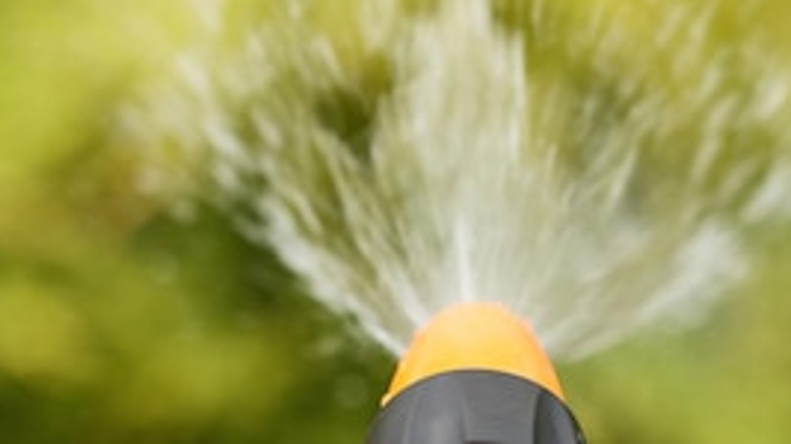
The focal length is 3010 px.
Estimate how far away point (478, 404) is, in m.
0.511
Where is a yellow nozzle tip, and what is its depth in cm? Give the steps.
Location: (475, 347)
Opposite edges: (407, 350), (540, 347)
Apparent span = sqrt((540 - 407)^2 + (350 - 347)^2) = 133 px
True span: about 2.4 cm
Depth = focal length * true span / apparent span = 3010 * 2.4 / 133 = 54.3 cm
